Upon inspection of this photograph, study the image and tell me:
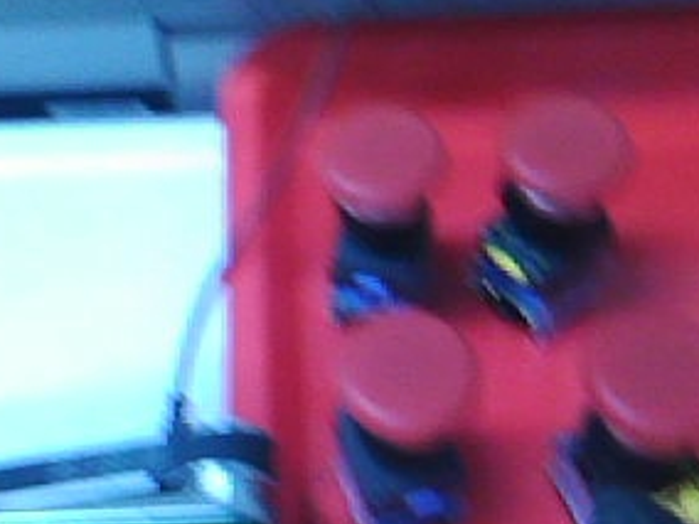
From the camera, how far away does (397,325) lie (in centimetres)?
32.5

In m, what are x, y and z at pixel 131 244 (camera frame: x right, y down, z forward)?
(-0.079, -0.006, 0.436)

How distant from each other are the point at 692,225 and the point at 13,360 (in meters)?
0.242

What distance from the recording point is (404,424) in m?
0.310

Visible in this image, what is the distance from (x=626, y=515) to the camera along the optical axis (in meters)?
0.108

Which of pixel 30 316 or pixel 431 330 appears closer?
pixel 431 330

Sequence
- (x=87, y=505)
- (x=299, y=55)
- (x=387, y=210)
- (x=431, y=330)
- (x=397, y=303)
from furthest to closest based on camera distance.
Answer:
1. (x=299, y=55)
2. (x=397, y=303)
3. (x=387, y=210)
4. (x=431, y=330)
5. (x=87, y=505)

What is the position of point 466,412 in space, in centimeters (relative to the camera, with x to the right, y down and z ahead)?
(3.0, 3.8, 31.4)

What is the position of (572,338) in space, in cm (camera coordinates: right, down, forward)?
(7.4, 2.5, 41.4)

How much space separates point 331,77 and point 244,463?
186 millimetres

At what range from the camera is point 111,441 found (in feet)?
1.282

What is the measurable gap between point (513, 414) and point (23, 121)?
22.6 centimetres

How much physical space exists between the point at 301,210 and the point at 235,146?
0.035m

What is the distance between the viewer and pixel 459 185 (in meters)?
0.452

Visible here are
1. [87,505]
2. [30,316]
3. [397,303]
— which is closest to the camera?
[87,505]

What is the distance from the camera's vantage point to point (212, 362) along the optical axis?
407 mm

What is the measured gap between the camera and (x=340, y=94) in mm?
455

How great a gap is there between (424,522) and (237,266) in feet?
0.333

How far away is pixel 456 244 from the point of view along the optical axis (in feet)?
1.430

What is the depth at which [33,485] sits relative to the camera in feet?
1.013

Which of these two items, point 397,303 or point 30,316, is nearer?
point 397,303

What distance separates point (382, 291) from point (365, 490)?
0.232ft

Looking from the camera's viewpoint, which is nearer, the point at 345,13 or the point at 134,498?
the point at 134,498
